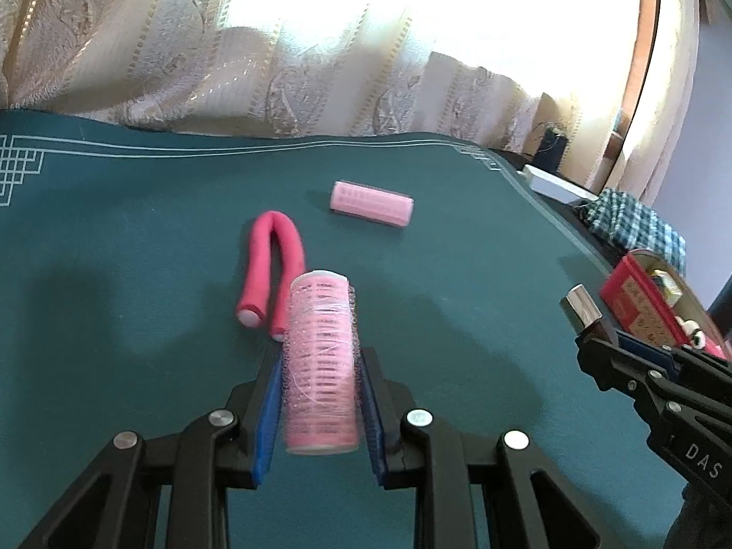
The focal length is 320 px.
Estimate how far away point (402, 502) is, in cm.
12.3
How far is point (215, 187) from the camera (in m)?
0.301
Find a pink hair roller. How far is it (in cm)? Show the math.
Location: (381, 206)
Edges: (331, 194), (411, 213)
Size in the image = √((411 - 331)² + (213 - 194)²) = 82 px
Physical size ≈ 7.2 cm
Depth = focal length · physical size / size in the image = 320 · 7.2 / 82 = 28.1 cm
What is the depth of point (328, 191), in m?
0.316
